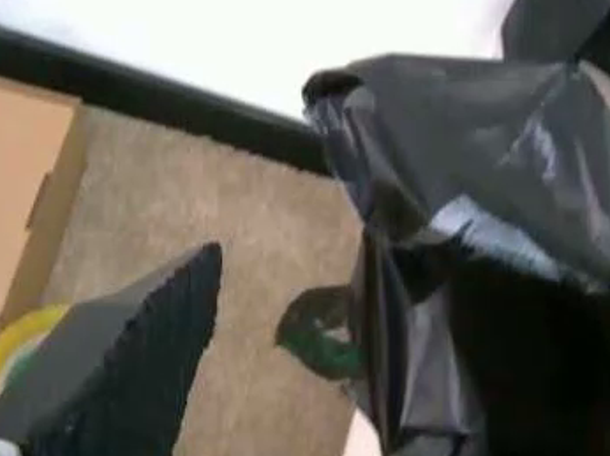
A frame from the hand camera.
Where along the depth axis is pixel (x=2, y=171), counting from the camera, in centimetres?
It's about 54.9 centimetres away.

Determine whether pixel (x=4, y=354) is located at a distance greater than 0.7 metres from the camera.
no

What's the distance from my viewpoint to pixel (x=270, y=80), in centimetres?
That's 63.1 centimetres.

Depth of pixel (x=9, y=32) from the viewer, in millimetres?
Somewhere near 648 millimetres.

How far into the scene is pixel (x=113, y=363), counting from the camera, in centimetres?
I'd estimate 8.8 centimetres.

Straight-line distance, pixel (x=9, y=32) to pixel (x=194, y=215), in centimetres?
It's about 23.5 centimetres.

